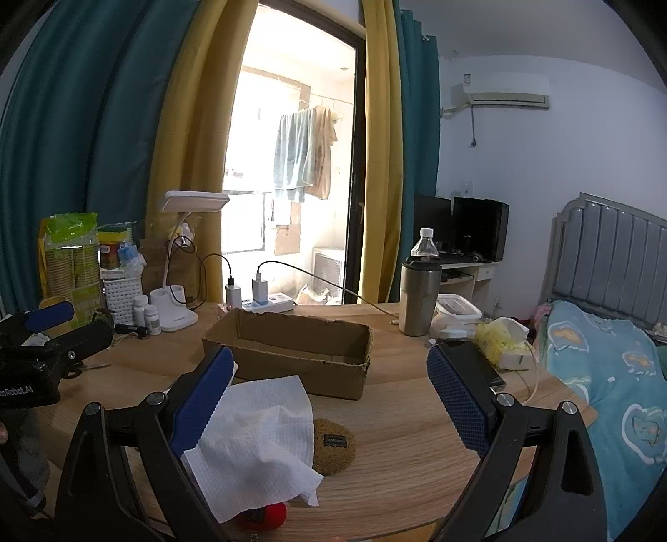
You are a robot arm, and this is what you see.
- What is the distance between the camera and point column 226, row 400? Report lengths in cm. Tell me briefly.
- 27.2 cm from the camera.
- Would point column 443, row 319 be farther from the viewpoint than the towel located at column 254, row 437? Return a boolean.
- true
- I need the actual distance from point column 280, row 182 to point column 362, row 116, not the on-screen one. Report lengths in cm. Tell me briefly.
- 87.4 cm
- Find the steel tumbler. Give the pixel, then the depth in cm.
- column 419, row 298, 50.8 cm
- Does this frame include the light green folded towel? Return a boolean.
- false
